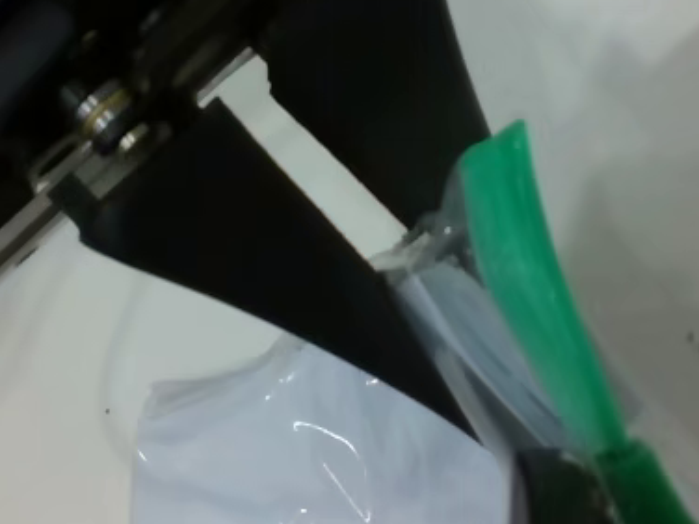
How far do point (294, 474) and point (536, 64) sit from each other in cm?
11.6

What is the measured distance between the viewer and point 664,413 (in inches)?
9.10

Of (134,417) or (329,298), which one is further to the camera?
(134,417)

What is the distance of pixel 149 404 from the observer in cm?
31.3

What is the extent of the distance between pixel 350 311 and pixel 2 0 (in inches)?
2.29

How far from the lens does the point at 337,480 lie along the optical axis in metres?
0.267

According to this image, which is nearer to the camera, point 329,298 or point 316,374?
point 329,298

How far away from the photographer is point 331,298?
0.147 meters

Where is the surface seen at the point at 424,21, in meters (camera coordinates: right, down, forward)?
(0.010, -0.031, 0.145)

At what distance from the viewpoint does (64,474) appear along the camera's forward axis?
0.323 m

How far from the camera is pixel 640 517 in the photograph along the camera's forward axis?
0.120 metres

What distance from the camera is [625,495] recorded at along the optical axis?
0.392 feet

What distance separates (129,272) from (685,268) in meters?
0.167

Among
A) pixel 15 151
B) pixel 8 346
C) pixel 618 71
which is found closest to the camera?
pixel 15 151

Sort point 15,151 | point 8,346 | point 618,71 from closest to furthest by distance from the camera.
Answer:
point 15,151, point 618,71, point 8,346

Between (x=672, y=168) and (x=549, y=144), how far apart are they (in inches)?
1.21

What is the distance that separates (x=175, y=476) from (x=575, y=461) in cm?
19.3

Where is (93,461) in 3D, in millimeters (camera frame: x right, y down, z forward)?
(-72, 56, 317)

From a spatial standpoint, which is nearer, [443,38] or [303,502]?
[443,38]

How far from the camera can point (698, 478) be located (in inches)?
8.75

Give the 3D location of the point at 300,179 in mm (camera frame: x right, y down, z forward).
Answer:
(-13, -22, 301)

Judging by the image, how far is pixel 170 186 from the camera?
13.9 centimetres

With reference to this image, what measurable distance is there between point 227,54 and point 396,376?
48 millimetres
